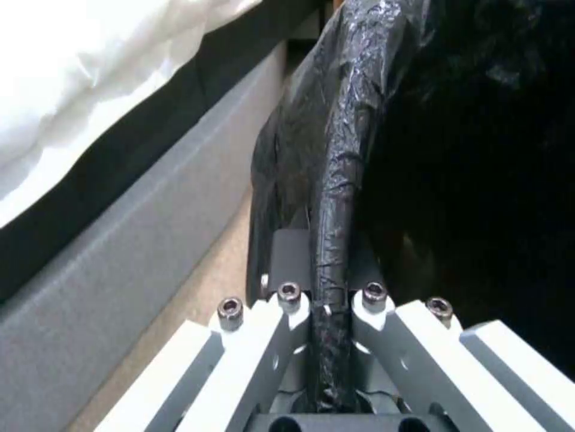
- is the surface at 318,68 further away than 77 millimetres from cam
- Yes.
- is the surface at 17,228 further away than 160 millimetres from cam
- Yes.
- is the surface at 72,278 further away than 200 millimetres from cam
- Yes.
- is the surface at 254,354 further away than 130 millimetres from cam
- No.
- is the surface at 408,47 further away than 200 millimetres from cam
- No.
